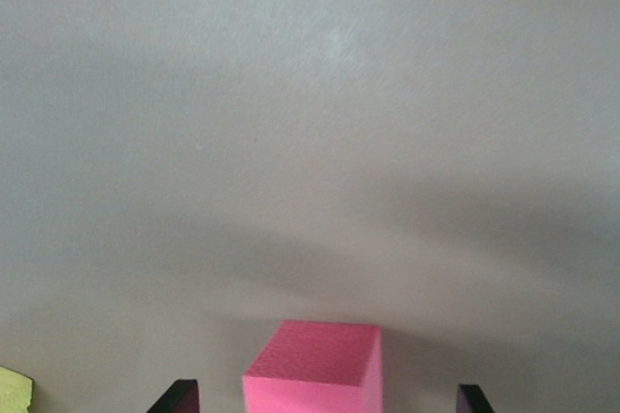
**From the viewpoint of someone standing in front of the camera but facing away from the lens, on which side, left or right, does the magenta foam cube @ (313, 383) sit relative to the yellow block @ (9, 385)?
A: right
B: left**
A

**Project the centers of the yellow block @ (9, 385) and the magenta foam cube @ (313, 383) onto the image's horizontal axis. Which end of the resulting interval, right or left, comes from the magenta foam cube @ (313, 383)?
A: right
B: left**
A

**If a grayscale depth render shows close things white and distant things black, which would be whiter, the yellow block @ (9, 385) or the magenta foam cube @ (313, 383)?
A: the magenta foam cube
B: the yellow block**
A

